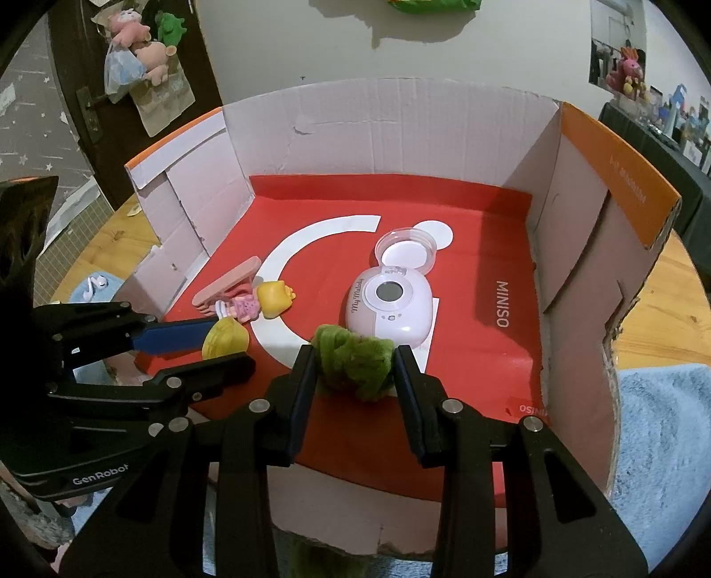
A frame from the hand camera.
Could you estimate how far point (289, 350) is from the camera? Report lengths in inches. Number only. 5.9
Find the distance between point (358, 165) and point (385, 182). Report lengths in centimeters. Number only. 2.6
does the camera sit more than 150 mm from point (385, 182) Yes.
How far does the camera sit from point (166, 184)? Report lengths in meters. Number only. 0.165
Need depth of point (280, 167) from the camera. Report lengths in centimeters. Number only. 23.2
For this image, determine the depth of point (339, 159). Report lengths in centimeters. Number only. 21.1
